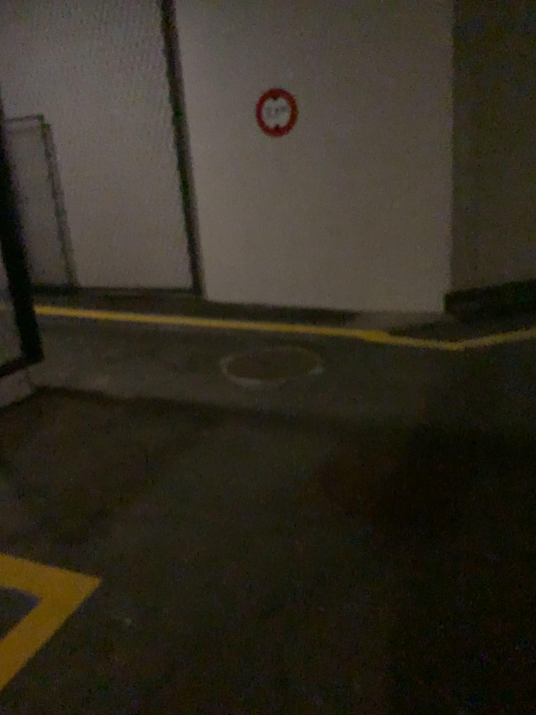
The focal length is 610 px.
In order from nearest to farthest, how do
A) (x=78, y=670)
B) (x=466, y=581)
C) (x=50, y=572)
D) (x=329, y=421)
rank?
(x=78, y=670)
(x=466, y=581)
(x=50, y=572)
(x=329, y=421)

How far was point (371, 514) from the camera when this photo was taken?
8.50 ft

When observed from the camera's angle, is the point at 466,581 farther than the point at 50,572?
No

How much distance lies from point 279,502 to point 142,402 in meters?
1.52

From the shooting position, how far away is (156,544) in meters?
2.46

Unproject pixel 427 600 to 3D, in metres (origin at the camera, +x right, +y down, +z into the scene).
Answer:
(0.55, 0.86, 2.07)

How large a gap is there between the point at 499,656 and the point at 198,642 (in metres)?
0.94

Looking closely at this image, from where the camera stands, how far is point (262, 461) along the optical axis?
3098 mm

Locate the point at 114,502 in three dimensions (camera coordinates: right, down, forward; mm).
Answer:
(-700, 703, 2781)

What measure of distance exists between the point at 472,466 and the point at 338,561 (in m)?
0.98

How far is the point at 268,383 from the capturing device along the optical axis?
13.5 ft

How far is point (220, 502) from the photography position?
8.98ft

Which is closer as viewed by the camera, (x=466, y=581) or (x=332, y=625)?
(x=332, y=625)

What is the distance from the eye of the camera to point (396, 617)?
200cm

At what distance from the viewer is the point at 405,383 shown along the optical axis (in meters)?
3.98

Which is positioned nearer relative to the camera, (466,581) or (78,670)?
(78,670)

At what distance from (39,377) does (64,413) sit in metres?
0.78

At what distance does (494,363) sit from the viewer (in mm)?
4203

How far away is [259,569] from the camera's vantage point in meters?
2.28

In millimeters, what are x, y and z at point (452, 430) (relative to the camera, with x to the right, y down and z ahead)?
(1009, 438, 3295)

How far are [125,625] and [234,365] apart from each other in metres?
2.55

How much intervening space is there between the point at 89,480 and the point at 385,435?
1.56m

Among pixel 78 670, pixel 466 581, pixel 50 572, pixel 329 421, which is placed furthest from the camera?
pixel 329 421
